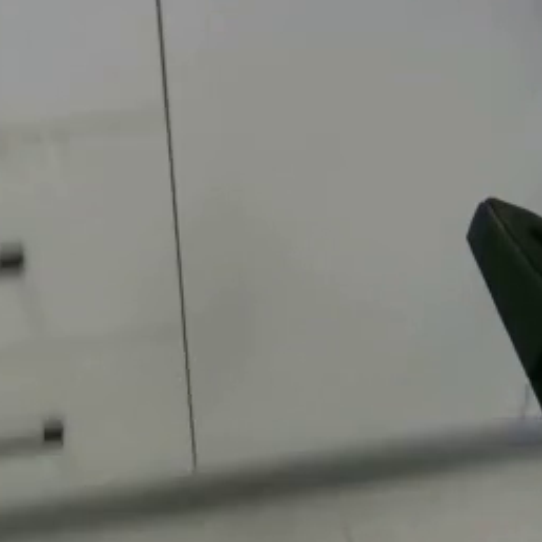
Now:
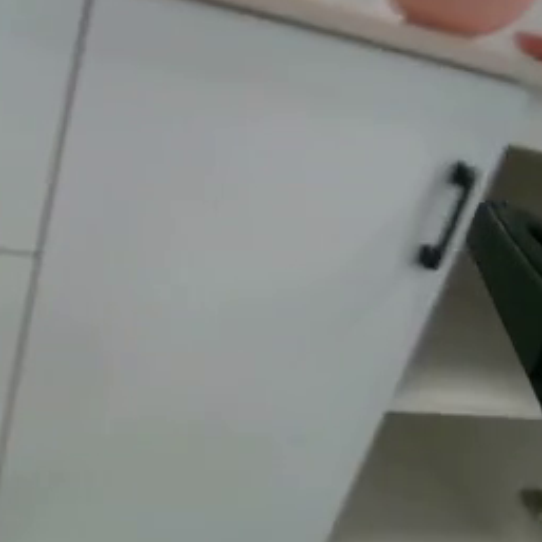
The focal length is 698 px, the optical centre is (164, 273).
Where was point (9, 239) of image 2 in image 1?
[132, 101]
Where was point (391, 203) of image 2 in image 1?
out of view
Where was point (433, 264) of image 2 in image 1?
out of view
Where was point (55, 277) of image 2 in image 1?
[188, 130]
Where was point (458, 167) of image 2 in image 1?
out of view
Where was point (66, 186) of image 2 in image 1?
[174, 32]
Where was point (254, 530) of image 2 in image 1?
[455, 348]
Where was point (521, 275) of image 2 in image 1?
on the gripper
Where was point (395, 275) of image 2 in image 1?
out of view
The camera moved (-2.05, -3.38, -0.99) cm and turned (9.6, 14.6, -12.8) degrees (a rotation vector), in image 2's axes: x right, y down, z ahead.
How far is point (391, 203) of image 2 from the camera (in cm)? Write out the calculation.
Same point in image 1: out of view, so can't triangulate
Estimated depth ≈ 62.1 cm
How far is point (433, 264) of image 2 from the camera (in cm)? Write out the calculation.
Same point in image 1: out of view, so can't triangulate
Estimated depth ≈ 64.0 cm
